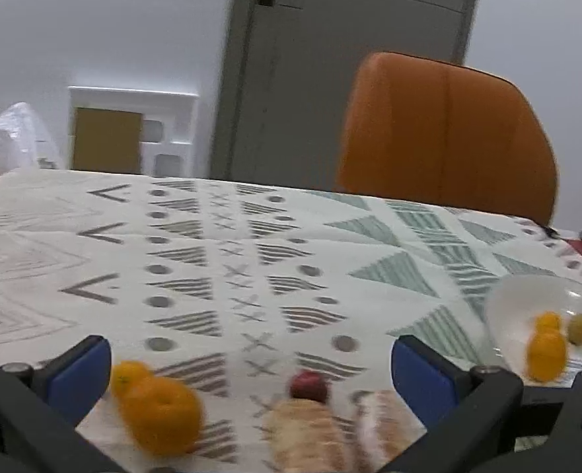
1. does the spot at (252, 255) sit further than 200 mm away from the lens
Yes.
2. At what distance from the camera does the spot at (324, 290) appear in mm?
About 390 mm.
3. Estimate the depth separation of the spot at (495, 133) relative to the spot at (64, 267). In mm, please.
About 507 mm.
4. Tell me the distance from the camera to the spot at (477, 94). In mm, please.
About 852 mm.
